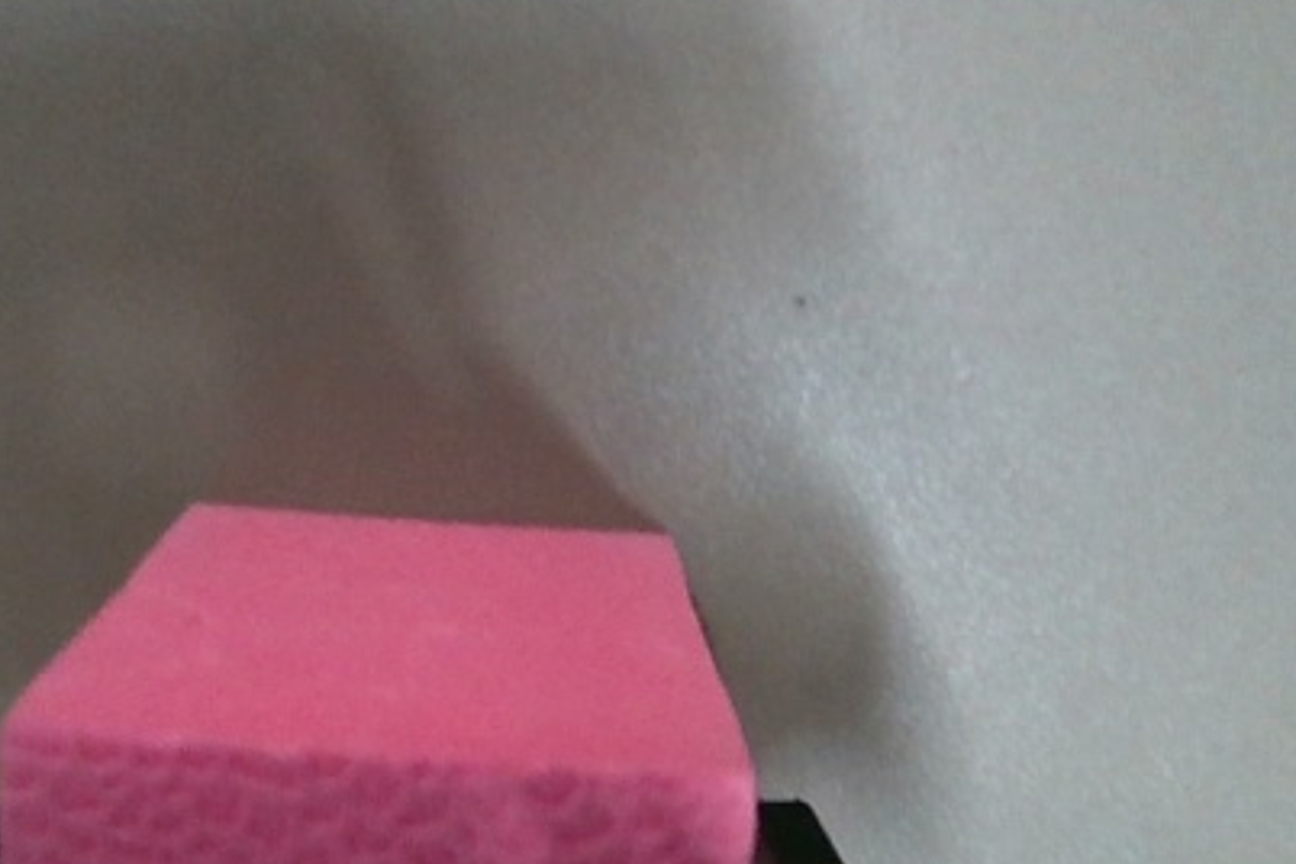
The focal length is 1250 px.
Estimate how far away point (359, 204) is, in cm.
14.4
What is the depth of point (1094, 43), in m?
0.137
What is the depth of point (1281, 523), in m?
0.145
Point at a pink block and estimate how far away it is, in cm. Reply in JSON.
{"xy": [375, 801], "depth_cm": 9.4}
